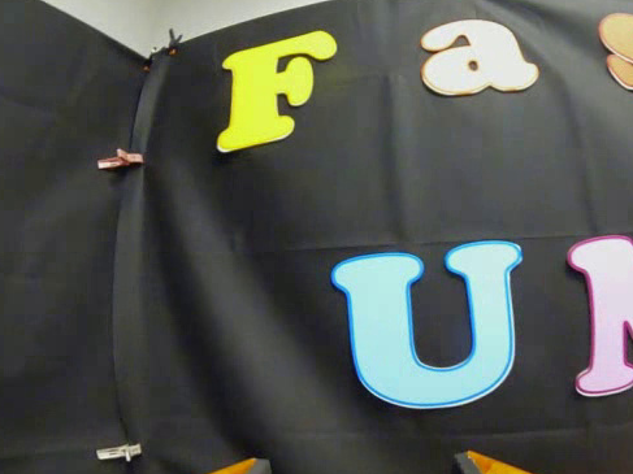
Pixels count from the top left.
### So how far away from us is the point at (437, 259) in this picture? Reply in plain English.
The depth of the point at (437, 259) is 68.8 cm.

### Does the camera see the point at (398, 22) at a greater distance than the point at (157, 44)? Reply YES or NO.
NO

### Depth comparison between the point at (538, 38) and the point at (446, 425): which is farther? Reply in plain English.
Checking the point at (538, 38) against the point at (446, 425), the farther from the camera turns out to be the point at (538, 38).

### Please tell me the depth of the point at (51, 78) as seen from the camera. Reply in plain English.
The distance from the camera to the point at (51, 78) is 75.4 cm.

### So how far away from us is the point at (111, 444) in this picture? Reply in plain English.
The distance between the lens and the point at (111, 444) is 68.0 cm.

